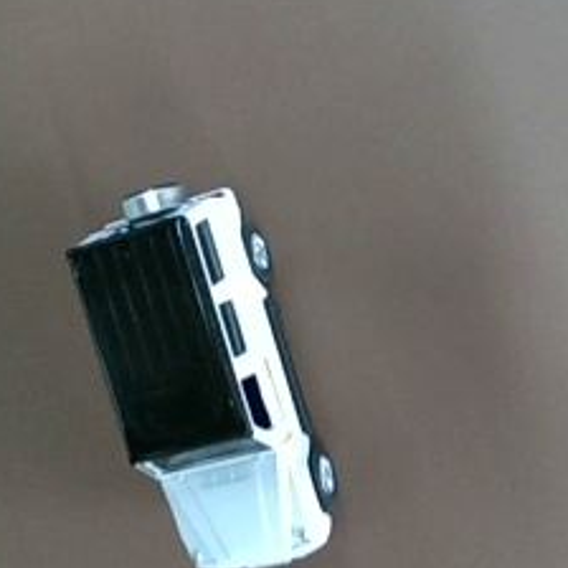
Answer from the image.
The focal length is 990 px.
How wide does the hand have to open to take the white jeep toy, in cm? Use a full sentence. To grasp the white jeep toy, the gripper must open about 5.9 centimetres.
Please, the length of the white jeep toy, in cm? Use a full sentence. The longest side of the white jeep toy is approximately 12.9 centimetres.
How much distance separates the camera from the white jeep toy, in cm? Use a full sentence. The camera's distance to the white jeep toy comes out to 30.1 centimetres.
